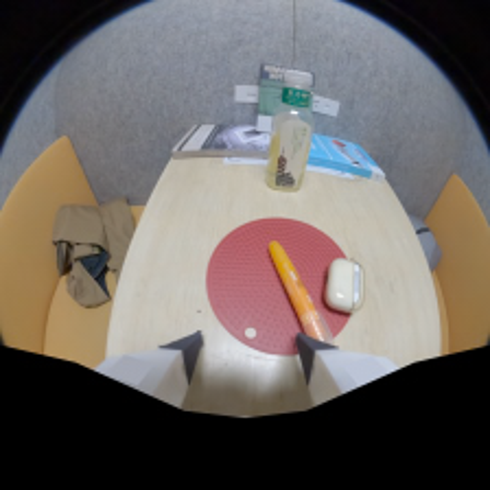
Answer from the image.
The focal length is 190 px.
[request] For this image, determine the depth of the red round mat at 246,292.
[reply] approximately 7.6 in
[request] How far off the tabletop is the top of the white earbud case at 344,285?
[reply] approximately 1.1 in
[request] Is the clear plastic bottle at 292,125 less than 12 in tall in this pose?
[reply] yes
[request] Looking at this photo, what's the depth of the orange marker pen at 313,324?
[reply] approximately 6.0 in
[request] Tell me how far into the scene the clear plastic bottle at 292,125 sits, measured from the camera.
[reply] approximately 8.4 in
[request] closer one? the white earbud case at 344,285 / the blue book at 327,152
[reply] the white earbud case
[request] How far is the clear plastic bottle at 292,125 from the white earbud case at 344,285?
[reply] approximately 8.3 in
